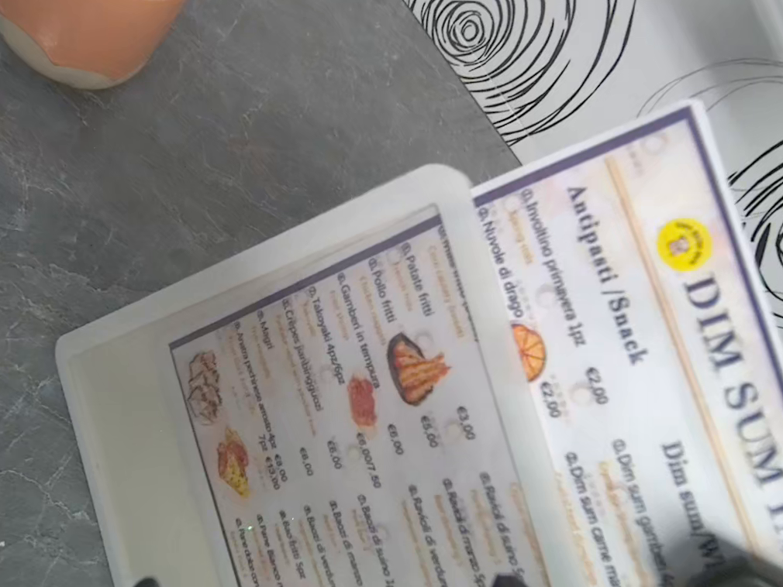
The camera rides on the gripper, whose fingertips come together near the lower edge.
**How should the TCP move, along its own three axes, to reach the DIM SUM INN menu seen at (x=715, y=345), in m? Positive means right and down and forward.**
[0.099, -0.017, 0.050]

